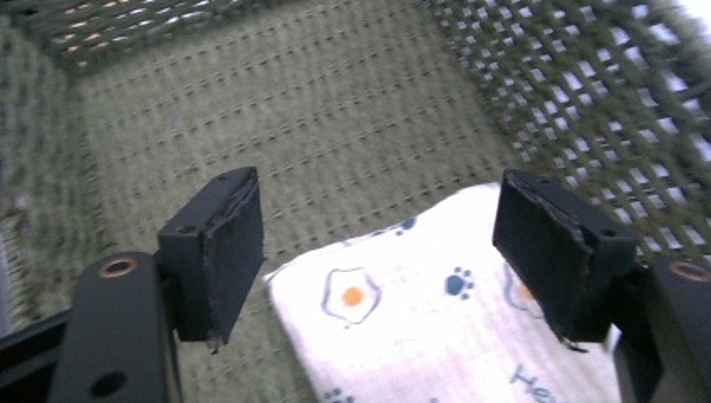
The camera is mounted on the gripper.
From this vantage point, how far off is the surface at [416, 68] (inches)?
9.8 in
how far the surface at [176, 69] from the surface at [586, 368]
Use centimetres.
30.4 cm
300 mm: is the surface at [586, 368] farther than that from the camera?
No
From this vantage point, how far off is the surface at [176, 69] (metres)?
0.253 m
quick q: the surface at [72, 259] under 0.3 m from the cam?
Yes
